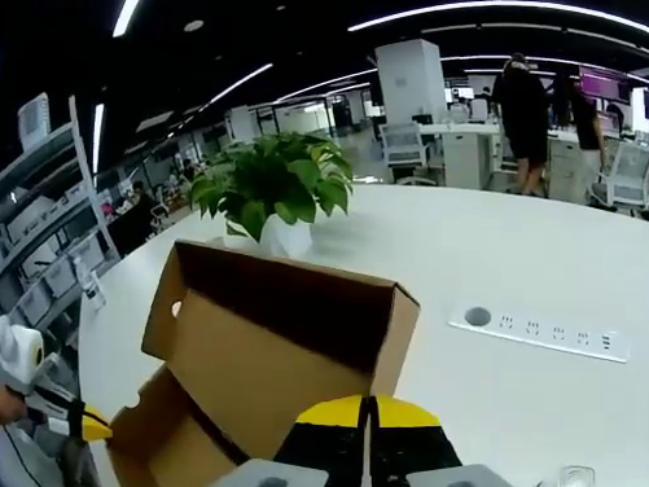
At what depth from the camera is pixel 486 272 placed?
1.406ft

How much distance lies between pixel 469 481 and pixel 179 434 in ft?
1.31

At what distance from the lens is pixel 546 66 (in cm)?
354.5

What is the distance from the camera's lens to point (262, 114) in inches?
230.56

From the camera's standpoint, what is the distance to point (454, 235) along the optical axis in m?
0.58

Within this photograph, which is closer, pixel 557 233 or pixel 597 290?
pixel 597 290

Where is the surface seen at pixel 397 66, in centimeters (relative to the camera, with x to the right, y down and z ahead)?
(126.7, -356.2, 448.6)

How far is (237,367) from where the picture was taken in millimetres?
217

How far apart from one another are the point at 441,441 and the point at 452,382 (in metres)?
0.26

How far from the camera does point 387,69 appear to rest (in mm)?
4607

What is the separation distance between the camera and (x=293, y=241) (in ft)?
2.10

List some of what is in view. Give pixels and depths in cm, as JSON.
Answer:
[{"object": "box", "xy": [253, 349], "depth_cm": 21.6}, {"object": "power strip", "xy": [539, 330], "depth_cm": 28.1}]

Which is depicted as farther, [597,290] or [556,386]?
[597,290]

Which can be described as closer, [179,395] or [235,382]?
[235,382]

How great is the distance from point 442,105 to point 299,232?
5.45 m

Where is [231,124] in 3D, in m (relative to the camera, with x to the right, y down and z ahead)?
(-2.389, -2.947, 6.103)

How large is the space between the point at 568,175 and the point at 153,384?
311.9cm

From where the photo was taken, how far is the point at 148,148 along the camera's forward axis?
5.21 metres
